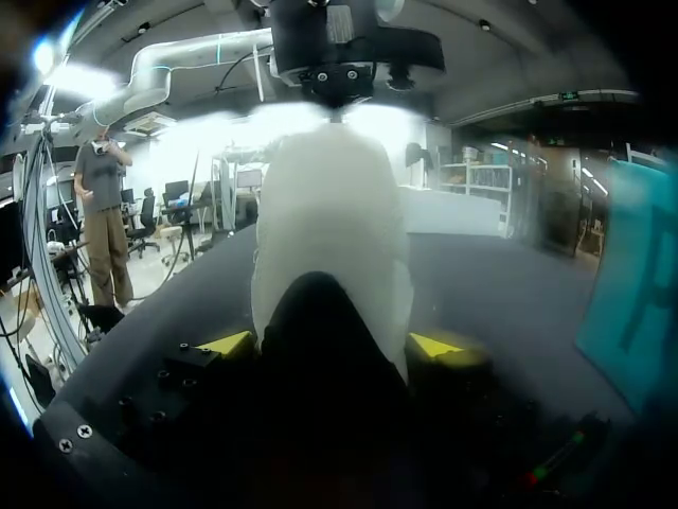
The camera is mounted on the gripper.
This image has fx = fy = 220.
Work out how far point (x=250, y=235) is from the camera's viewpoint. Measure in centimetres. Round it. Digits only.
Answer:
45
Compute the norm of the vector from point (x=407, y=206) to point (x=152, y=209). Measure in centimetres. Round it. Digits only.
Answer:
408
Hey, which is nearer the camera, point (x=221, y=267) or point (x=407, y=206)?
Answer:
point (x=221, y=267)
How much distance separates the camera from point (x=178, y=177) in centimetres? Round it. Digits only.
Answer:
388
